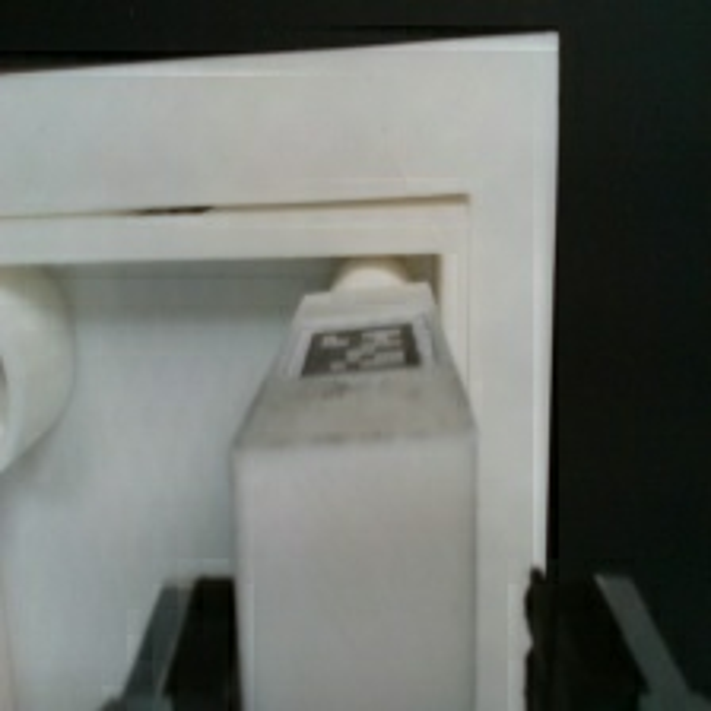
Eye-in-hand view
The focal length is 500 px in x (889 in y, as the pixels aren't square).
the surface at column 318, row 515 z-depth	7.0cm
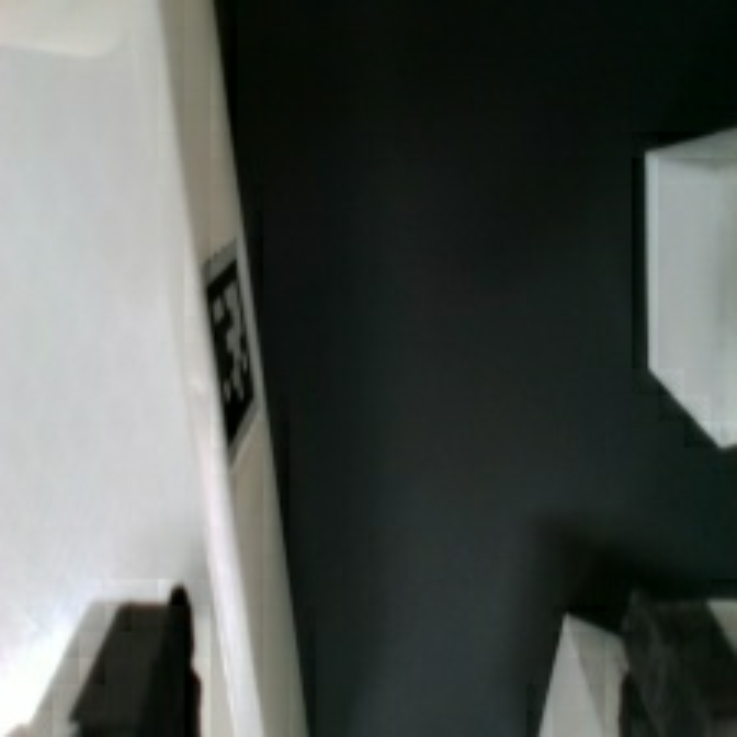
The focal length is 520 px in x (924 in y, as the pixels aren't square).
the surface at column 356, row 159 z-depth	12.4cm
